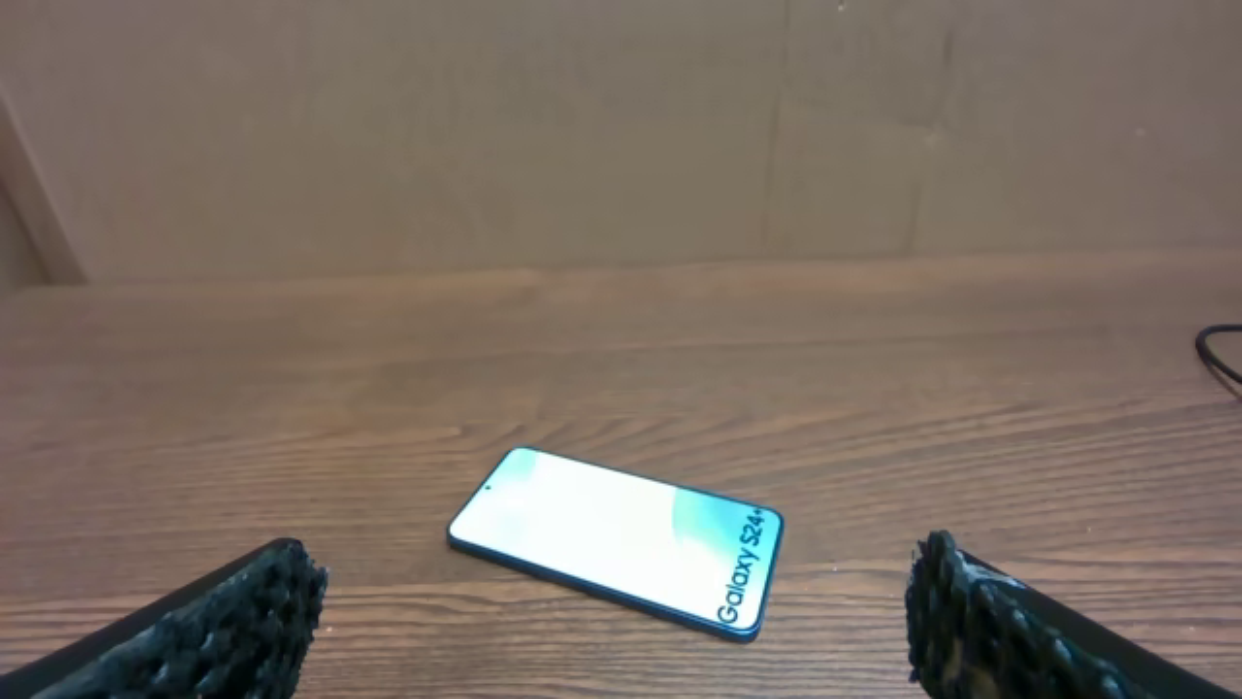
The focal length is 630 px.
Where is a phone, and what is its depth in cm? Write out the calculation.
Position in the image: (662, 546)
Edges: (480, 486), (769, 580)
Apparent size = sqrt((769 - 480)^2 + (580 - 486)^2) = 304 px
True size: about 15.5 cm
Depth = focal length * true size / apparent size = 630 * 15.5 / 304 = 32.1 cm
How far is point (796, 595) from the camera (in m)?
0.286
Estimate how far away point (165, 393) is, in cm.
44.2
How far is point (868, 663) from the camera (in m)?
0.256
